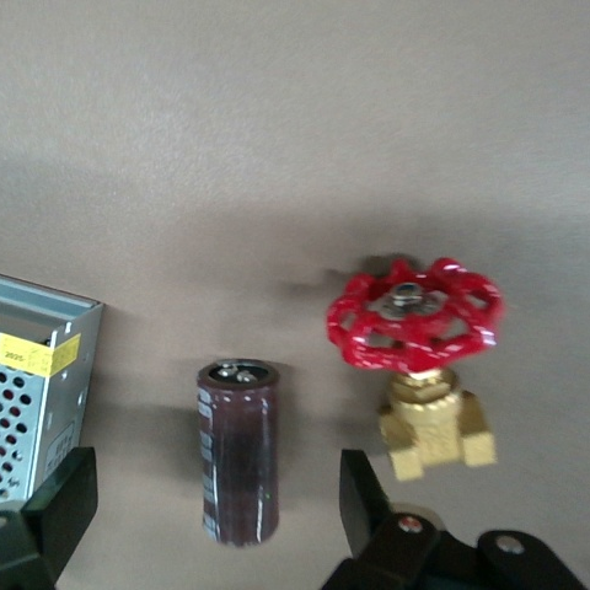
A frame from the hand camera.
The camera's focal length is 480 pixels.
<question>Of the two sideways gaps around the valve, is the gap to the left border the larger one?
Options: no | yes</question>
<answer>yes</answer>
<question>Suppose each object is pasted where the other one was. Is the valve now to the left or right of the capacitor?
Options: left | right</question>
<answer>left</answer>
